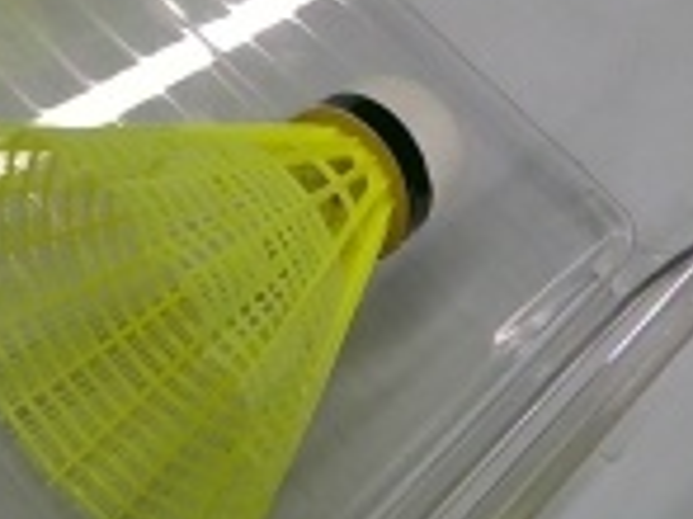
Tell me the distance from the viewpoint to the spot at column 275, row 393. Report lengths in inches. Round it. 5 in
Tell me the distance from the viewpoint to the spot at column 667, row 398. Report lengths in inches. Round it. 7 in
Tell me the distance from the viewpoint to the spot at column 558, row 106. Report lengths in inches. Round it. 8 in
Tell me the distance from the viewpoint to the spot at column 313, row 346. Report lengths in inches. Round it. 6 in
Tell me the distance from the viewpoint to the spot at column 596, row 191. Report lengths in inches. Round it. 8 in
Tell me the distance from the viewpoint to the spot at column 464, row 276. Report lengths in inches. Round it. 7 in
